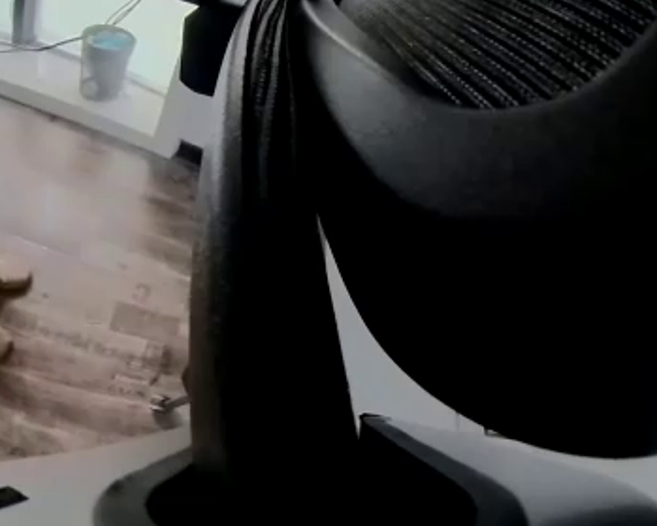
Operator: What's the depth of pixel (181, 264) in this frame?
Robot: 99.0 centimetres
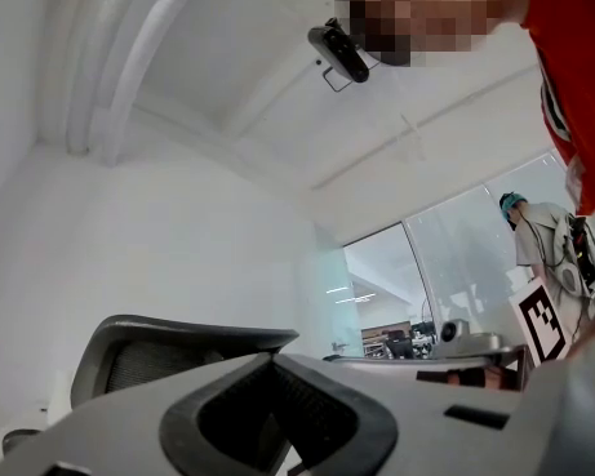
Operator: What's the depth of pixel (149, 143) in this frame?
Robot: 113.4 centimetres
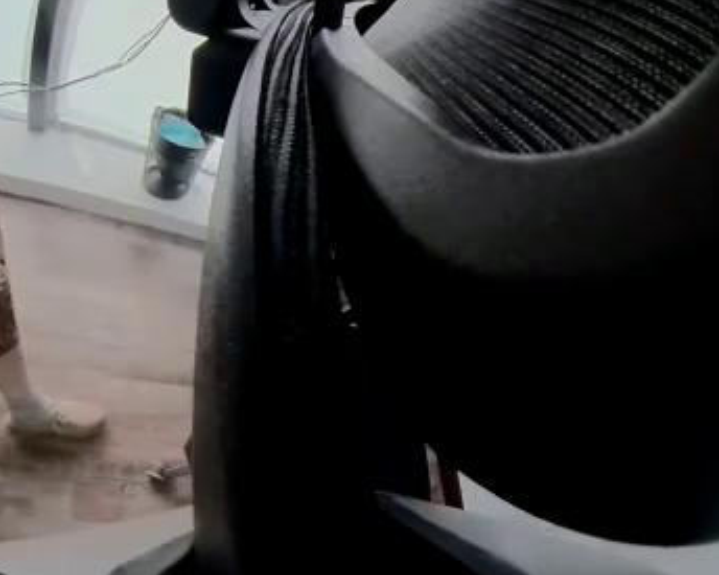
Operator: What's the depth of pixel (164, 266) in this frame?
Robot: 103.0 centimetres
